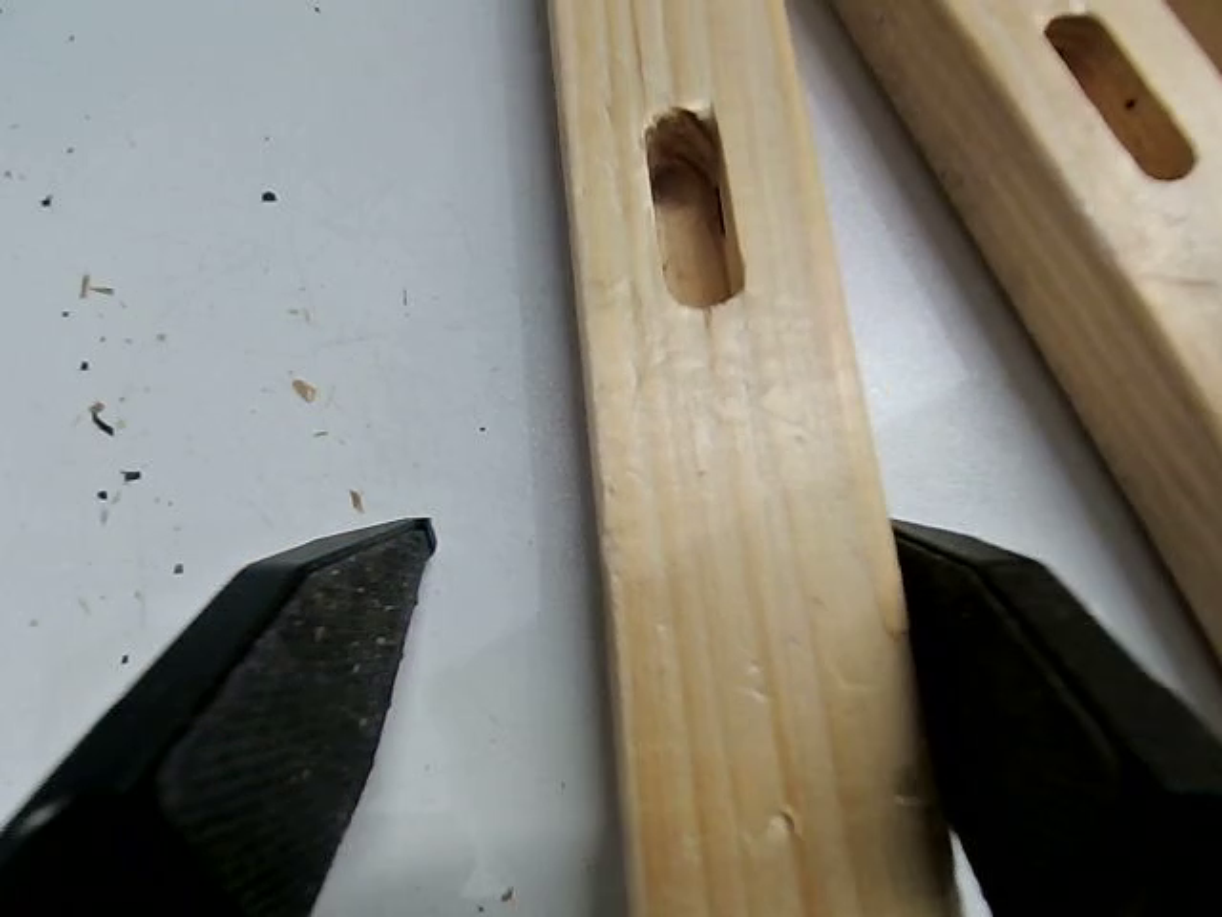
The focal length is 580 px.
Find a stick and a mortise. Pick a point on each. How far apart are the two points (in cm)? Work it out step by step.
Stick: at (774, 793), depth ≈ 7.1 cm
Mortise: at (1135, 113), depth ≈ 9.8 cm
Difference across the image ≈ 12.4 cm
Depth difference = 9.8 - 7.1 = 2.7 cm
Total distance = √(difference across the image² + depth difference²) = √(12.4² + 2.7²) = 12.7 cm
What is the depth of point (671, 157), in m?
0.101
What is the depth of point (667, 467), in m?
0.083
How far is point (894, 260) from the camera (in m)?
0.114
